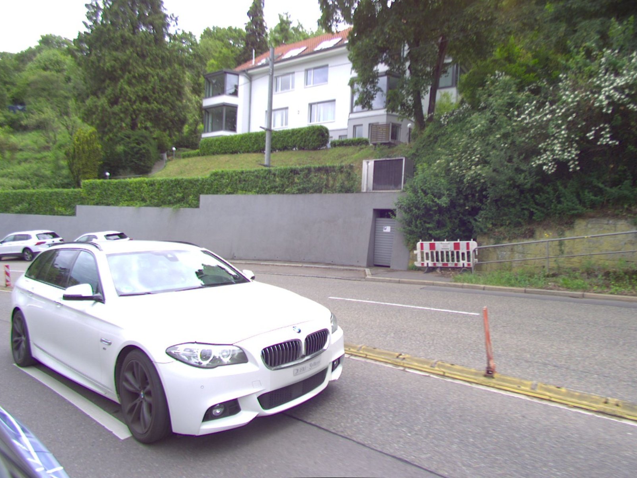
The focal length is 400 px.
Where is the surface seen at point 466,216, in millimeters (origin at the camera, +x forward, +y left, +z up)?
(14023, -5324, 781)

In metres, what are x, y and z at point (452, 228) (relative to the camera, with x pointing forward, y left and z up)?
(13.91, -4.78, 0.38)

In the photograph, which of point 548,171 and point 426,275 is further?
point 426,275

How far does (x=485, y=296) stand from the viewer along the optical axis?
898 centimetres

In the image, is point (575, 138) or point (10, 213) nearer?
point (575, 138)

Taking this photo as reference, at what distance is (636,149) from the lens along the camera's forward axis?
409 inches

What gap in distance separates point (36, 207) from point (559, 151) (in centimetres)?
3160

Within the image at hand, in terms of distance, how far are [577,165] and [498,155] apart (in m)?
2.32

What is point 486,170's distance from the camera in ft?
39.1

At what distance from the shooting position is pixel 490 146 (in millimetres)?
12857

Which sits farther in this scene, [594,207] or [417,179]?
[417,179]

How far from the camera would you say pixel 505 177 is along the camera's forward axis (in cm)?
1147

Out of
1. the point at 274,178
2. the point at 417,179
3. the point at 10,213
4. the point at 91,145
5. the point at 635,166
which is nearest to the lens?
the point at 635,166

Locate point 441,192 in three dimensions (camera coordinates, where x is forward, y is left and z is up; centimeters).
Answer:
(1319, -416, 151)

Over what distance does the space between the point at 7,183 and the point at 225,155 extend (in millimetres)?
19421

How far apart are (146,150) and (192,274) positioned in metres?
32.1

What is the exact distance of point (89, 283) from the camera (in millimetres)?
5298

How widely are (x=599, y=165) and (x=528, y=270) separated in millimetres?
3865

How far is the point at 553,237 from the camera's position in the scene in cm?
1133

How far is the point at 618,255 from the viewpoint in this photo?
1019 cm

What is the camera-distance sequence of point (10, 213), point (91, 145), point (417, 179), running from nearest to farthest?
point (417, 179) < point (10, 213) < point (91, 145)

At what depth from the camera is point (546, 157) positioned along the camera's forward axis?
10.8 metres

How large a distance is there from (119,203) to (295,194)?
1342 cm
